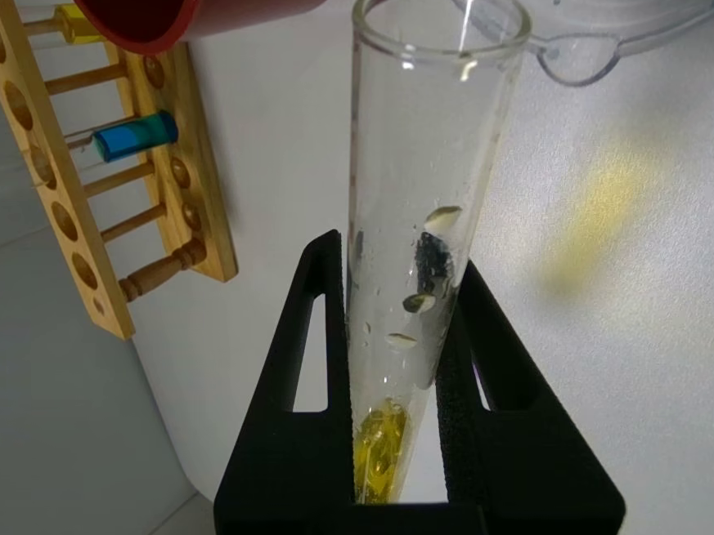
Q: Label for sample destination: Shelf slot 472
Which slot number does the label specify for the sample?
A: Slot 472
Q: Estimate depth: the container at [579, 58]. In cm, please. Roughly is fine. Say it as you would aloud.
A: thirteen centimetres
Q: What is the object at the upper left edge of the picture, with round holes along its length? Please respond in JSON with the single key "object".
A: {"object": "wooden test tube rack"}
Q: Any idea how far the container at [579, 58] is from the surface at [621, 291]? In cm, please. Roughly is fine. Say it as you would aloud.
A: nine centimetres
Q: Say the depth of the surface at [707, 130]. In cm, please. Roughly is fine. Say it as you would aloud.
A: fifteen centimetres
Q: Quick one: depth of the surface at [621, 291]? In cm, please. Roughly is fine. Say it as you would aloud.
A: nineteen centimetres
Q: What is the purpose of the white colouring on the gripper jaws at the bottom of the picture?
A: The gripper jaws are black, not white.
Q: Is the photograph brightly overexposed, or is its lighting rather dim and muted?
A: Rather dim and muted
